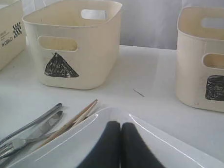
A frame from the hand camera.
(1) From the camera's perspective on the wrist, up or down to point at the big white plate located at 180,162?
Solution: Down
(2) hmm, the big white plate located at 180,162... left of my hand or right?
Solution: Right
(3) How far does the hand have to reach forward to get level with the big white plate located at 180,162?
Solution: 17.4 centimetres
